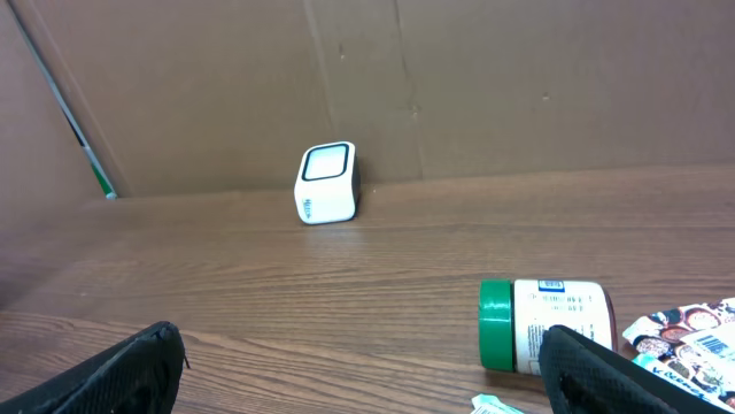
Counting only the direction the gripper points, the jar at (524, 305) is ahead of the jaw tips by 13.4 centimeters.
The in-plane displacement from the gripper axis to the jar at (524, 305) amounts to 11.0 centimeters to the right and 9.9 centimeters down.
